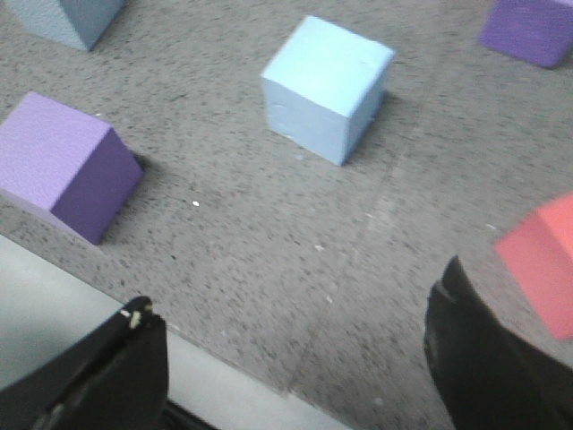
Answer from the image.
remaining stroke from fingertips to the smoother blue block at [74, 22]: 26.2cm
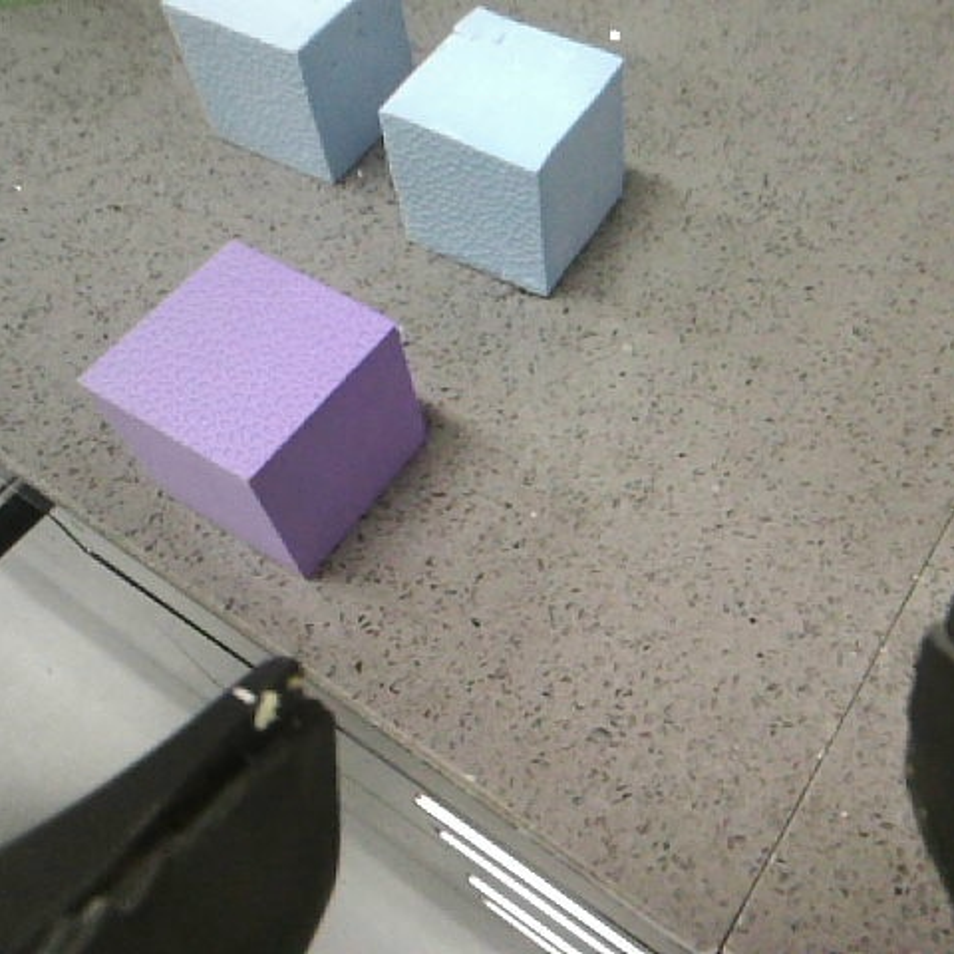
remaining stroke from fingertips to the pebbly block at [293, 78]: 26.6cm
